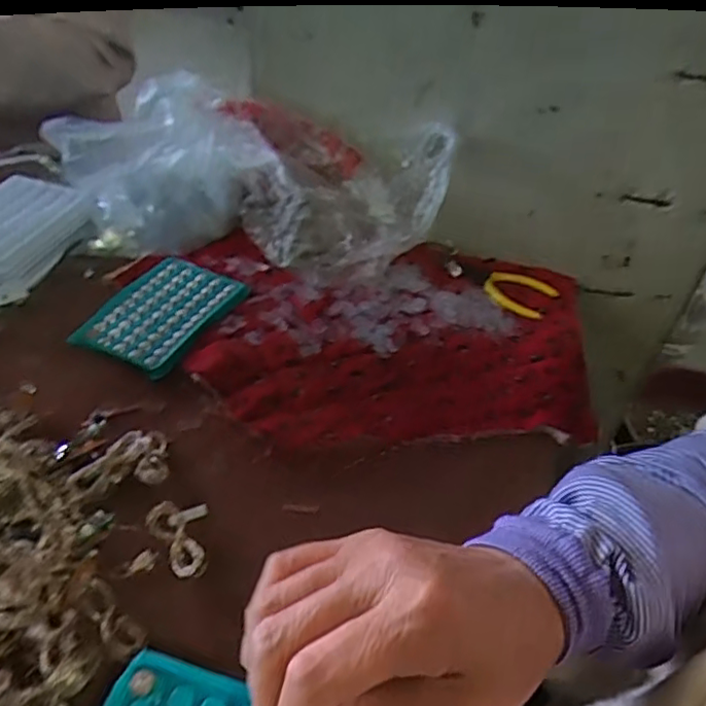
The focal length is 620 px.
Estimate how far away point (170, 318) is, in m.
0.520
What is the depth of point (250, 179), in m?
0.517
